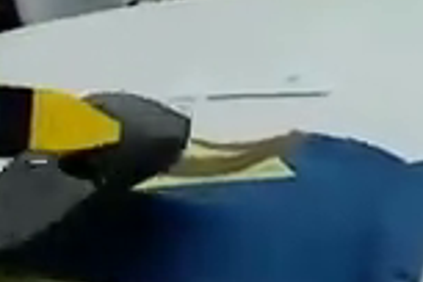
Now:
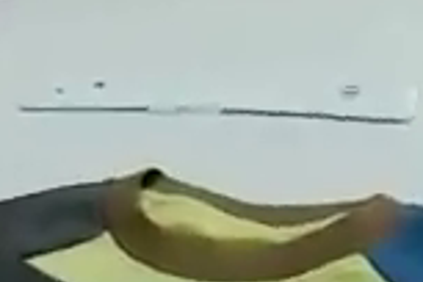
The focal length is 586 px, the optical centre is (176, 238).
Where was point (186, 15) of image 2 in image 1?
[186, 36]
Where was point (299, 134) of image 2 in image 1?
[254, 105]
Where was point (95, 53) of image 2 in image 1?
[118, 67]
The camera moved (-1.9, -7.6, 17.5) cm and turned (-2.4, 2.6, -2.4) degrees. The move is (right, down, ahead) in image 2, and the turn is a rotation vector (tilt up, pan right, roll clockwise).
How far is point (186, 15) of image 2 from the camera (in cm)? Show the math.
Same point in image 1: (186, 36)
Lens distortion: too large to triangulate
Estimated depth ≈ 59.2 cm
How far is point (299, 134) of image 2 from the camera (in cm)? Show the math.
Same point in image 1: (254, 105)
Lens distortion: small
With the camera's turn undone = (254, 105) rotated by (2.4, -2.6, 2.4) degrees = (234, 83)
Parallax in x = 234 - 299 = -65 px
Pixels from centre = 234 - 176 = 58 px
Depth = (focal length · move right - pixels from centre · move ahead) / parallax = (586 · (-1.9) - 58 · 17.5) / (-65) = (-1113.4 - 1015) / (-65) = -2128.4 / (-65) = 32.7 cm
